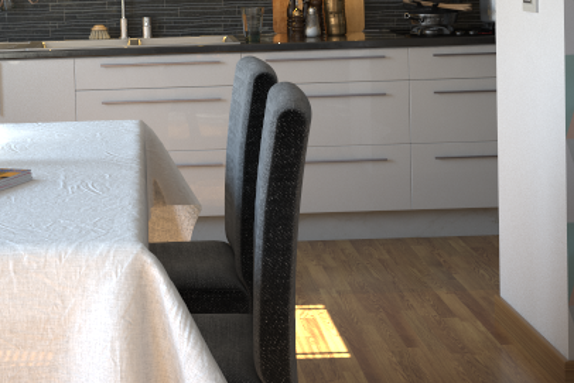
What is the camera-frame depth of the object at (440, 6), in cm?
558.3
